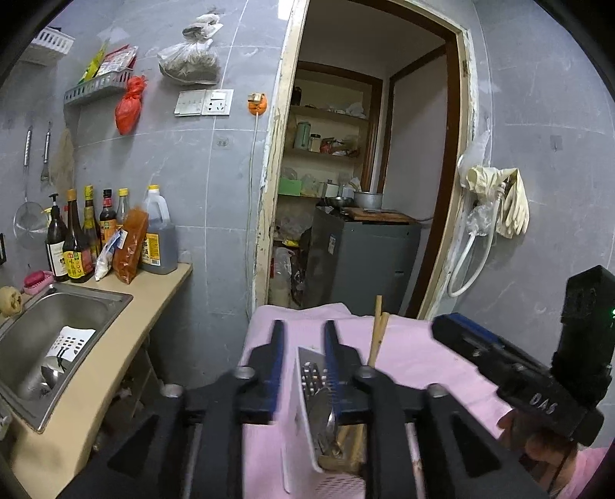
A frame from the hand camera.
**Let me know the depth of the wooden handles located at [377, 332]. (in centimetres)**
Its depth is about 20.3 cm.

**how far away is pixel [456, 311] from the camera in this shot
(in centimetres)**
Maybe 88.2 cm.

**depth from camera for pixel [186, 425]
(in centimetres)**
Depth: 6.0 cm.

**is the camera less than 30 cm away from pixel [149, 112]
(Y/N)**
N

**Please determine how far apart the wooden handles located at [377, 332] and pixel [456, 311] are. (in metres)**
Best guess: 0.925 m.

